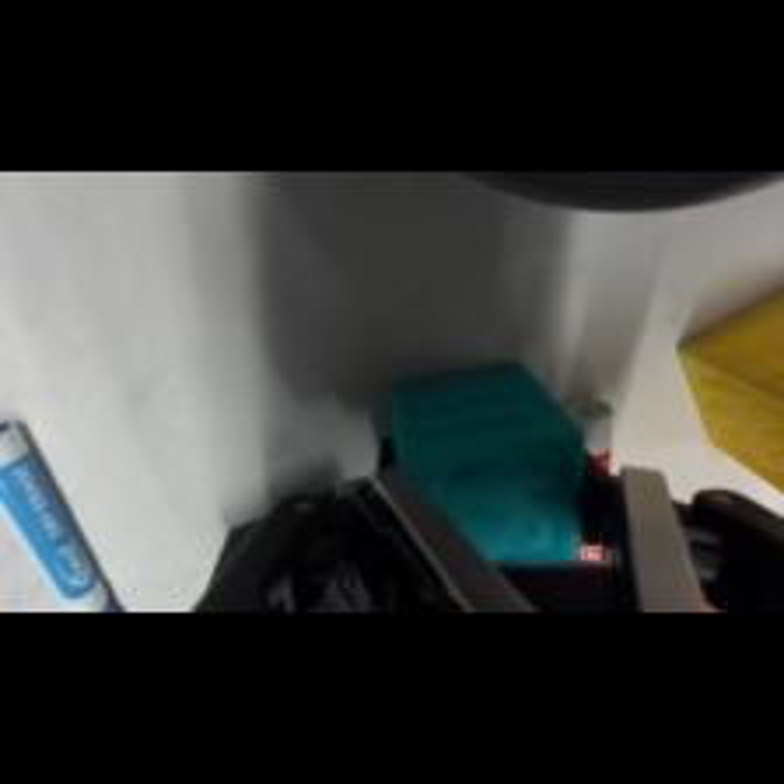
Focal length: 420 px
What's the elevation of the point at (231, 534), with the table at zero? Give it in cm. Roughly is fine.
Approx. 0 cm

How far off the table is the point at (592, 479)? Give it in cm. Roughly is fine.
Approx. 5 cm

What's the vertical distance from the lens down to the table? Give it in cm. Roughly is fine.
Approx. 16 cm

